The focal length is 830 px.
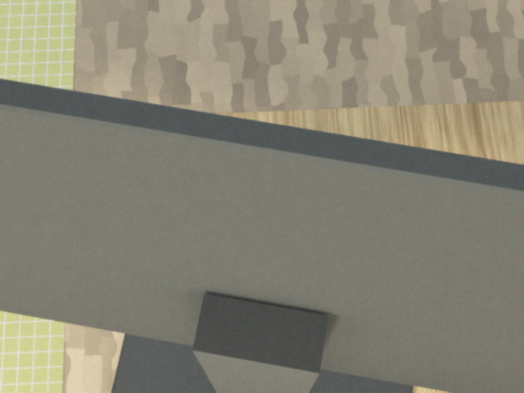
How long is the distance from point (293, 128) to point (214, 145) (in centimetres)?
1.9

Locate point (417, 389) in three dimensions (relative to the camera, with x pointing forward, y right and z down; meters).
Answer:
(0.622, 0.117, 0.145)

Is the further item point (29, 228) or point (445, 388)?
point (445, 388)

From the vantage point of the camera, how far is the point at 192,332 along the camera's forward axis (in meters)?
0.49

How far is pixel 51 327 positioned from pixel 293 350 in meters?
1.06

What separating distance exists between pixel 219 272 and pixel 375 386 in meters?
0.33

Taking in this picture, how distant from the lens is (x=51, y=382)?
1.32 m

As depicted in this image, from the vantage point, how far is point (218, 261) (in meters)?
0.31

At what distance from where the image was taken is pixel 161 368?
0.62 m

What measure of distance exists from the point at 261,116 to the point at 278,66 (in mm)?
49

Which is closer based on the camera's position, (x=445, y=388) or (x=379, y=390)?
(x=445, y=388)

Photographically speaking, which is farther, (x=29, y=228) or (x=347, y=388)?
(x=347, y=388)

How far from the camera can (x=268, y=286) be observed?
331 mm

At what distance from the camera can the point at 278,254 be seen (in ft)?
0.92

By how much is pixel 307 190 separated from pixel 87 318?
1.090 ft

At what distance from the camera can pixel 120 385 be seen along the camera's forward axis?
0.61 metres

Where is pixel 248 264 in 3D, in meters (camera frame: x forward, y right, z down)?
(0.303, -0.005, 0.025)

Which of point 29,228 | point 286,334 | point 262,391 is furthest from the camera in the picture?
point 262,391

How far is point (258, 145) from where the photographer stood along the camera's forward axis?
19.4 cm

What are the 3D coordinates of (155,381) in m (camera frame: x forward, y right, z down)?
(0.615, -0.079, 0.137)

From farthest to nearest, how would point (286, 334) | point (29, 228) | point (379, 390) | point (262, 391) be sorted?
point (379, 390), point (262, 391), point (286, 334), point (29, 228)

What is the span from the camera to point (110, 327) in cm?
53.4

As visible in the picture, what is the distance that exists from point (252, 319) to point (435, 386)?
21.1 cm
